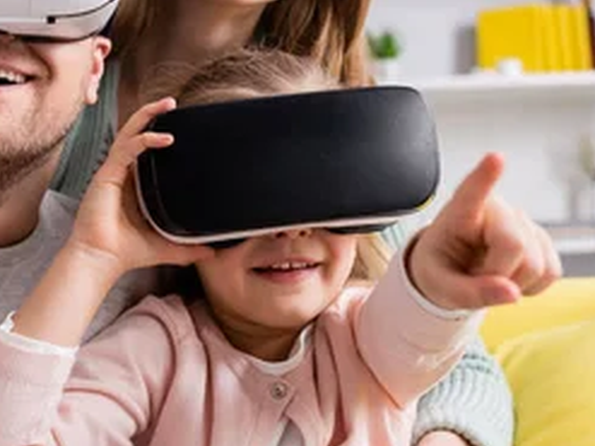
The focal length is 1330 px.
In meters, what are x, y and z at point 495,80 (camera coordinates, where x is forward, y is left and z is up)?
(3.16, -0.46, 0.33)

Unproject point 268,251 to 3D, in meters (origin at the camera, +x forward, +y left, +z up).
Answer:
(1.07, 0.02, -0.02)

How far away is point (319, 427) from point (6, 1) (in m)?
0.43

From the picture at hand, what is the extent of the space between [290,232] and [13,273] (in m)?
0.25

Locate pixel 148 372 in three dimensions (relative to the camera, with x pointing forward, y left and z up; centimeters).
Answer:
(109, 12, -12)

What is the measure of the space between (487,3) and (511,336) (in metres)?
2.05

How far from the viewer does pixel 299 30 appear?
1.49 m

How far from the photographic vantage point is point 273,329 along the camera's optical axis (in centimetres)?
114

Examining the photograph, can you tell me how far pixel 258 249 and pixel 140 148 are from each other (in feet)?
0.45

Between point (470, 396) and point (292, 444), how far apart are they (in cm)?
19

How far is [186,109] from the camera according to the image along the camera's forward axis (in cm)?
98

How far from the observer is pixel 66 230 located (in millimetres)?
1187

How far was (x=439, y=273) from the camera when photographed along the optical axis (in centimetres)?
97

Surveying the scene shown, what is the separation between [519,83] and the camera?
10.4ft

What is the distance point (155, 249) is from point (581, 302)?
29.0 inches

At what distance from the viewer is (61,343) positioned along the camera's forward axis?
38.4 inches

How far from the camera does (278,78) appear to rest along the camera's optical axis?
1.16 meters

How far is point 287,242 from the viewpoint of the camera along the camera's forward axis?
1.07 m
